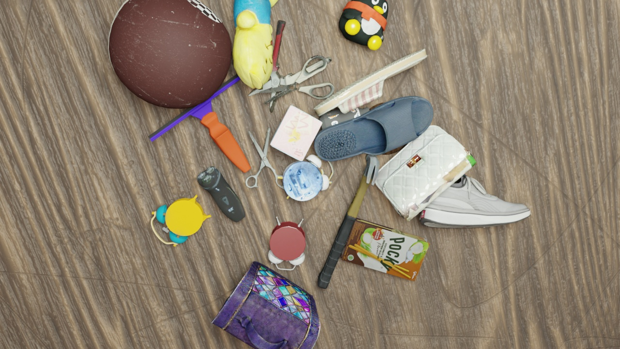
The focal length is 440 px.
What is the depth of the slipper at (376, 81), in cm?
93.7
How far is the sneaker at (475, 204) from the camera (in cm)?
101.1
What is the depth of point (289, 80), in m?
0.96
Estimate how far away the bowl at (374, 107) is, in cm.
99.4
